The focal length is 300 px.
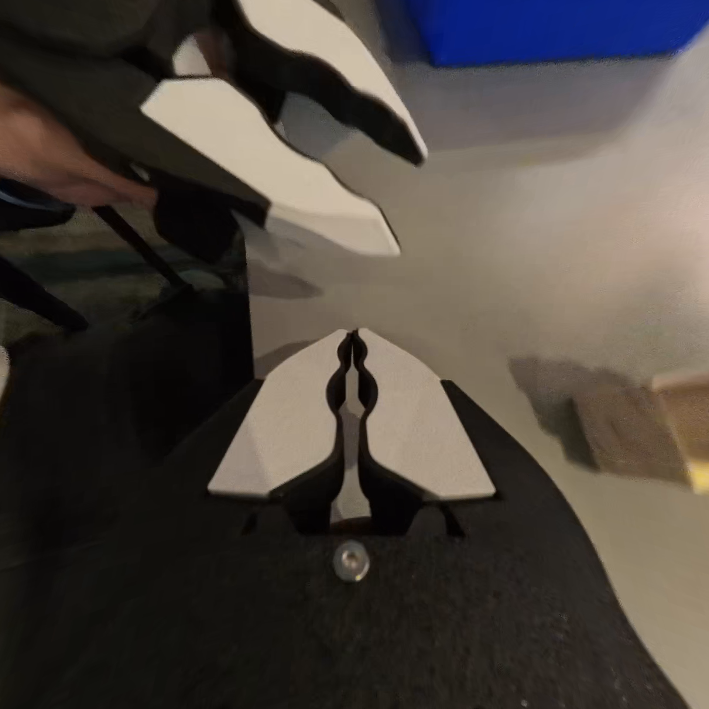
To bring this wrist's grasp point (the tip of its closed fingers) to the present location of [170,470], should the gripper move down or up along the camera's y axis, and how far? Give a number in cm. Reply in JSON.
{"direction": "down", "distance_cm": 3.6}

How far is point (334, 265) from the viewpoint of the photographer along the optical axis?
20.5 cm

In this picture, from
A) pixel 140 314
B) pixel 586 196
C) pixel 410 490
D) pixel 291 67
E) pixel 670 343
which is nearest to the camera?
pixel 410 490

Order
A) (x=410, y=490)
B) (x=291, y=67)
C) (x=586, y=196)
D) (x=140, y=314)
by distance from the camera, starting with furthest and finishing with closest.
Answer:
(x=140, y=314) → (x=586, y=196) → (x=291, y=67) → (x=410, y=490)

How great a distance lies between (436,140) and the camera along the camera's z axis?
9.61 inches

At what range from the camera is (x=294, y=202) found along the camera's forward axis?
0.10m

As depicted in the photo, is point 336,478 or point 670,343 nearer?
point 336,478

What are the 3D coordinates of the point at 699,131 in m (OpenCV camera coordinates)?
(0.318, -0.205, 0.274)

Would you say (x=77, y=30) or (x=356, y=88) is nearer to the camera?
(x=77, y=30)

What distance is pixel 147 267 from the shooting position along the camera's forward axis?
976 mm

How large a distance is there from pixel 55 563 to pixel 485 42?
543 mm

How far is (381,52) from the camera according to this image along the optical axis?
0.27 meters

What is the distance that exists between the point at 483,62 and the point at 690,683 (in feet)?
1.49

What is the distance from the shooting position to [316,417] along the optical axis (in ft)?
0.27

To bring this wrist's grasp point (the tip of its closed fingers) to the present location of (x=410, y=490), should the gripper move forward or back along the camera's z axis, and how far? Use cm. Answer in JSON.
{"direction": "back", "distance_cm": 7.9}

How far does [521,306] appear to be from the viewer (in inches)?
8.25

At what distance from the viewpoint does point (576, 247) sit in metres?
0.23

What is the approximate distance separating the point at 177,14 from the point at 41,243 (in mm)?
1328

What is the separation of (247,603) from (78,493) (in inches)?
11.98

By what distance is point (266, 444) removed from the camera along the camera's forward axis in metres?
0.07

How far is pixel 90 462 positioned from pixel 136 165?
28.0 centimetres

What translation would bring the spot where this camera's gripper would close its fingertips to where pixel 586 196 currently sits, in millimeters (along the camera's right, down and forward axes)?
(189, -118, 98)

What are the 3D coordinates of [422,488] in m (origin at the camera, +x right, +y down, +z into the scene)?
(0.015, 0.029, 0.064)

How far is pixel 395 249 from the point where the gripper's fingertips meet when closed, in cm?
4.3

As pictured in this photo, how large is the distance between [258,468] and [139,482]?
262mm

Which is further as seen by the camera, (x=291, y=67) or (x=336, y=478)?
(x=291, y=67)

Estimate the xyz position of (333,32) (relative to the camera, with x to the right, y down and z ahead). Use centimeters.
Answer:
(-0.8, -12.2, 11.3)
